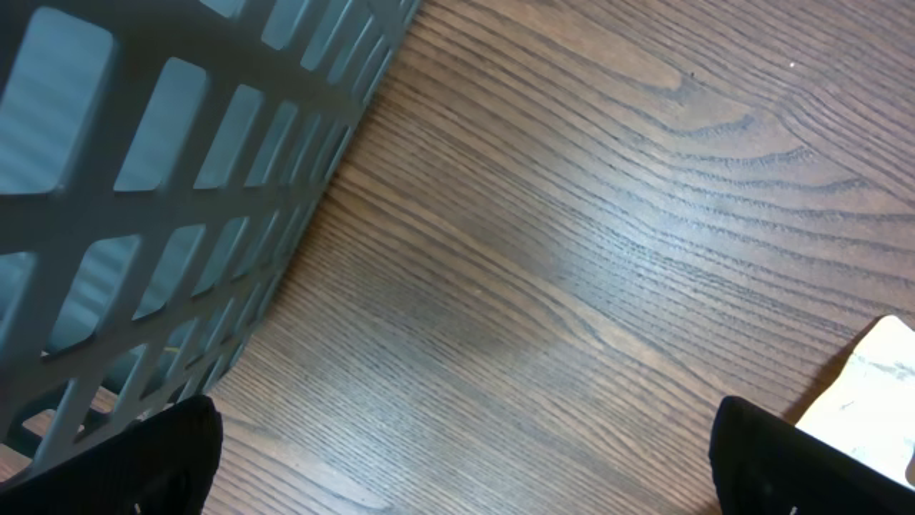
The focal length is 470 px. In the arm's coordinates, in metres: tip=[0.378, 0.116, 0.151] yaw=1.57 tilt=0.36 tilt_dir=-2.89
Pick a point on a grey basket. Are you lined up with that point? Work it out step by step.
Grey basket: at (202, 102)
Spot straight below the gripper: (484, 290)
Offset right in the picture ≈ -0.052 m
Offset up in the picture ≈ 0.065 m
Picture right, in the arm's axes = (cos(yaw), sin(yaw)) = (cos(1.57), sin(1.57)) = (0.001, 1.000)
Picture up, in the arm's axes = (-sin(yaw), cos(yaw)) = (-1.000, 0.001)
Move = offset right × picture right + offset up × picture up = -0.052 × (0.001, 1.000) + 0.065 × (-1.000, 0.001) = (-0.065, -0.052) m
Target = tip + move = (0.378, 0.116) + (-0.065, -0.052) = (0.313, 0.064) m
Distance to move = √((-0.065)² + (-0.052)²) = 0.083 m
Lined up (within 0.02 m)? 0.083 ≥ 0.02, so no
